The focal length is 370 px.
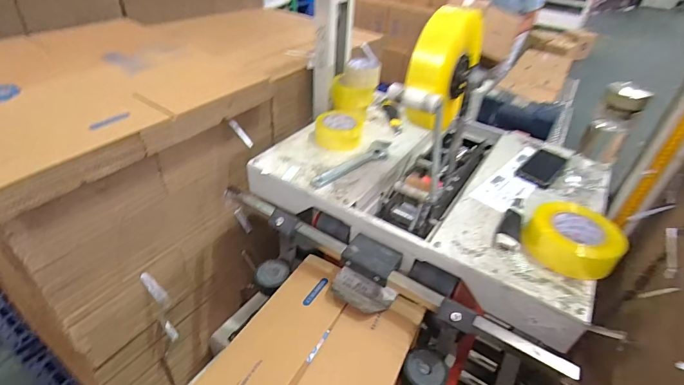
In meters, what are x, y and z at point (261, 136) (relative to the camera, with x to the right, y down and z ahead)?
(-0.209, -0.147, 0.969)

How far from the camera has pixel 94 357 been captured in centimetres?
79.0

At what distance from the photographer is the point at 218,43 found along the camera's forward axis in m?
1.08

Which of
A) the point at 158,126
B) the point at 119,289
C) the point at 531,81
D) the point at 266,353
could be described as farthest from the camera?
the point at 531,81

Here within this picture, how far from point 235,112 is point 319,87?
0.912ft

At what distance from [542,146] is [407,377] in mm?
639

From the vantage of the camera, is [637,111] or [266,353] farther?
[637,111]

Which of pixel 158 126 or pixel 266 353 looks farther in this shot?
pixel 158 126

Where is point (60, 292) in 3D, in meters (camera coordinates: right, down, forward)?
(-0.513, 0.182, 0.676)

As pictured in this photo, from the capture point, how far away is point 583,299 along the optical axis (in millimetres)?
565

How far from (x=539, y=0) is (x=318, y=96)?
215.8 cm

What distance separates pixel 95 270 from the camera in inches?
28.43

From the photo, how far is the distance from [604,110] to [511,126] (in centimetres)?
27.8

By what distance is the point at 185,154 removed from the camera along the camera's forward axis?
0.78 metres

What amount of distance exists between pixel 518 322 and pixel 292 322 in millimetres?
378

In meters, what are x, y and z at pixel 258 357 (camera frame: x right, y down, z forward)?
(-0.136, 0.269, 0.605)

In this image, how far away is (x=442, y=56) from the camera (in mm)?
554

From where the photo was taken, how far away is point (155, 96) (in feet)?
2.54

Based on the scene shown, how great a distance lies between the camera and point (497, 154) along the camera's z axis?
88.4 cm

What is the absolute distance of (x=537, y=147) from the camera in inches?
35.67

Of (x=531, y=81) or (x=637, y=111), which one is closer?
(x=637, y=111)

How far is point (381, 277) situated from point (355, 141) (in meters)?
0.36

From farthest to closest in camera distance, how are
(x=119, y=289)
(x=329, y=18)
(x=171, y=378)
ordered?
(x=171, y=378), (x=329, y=18), (x=119, y=289)
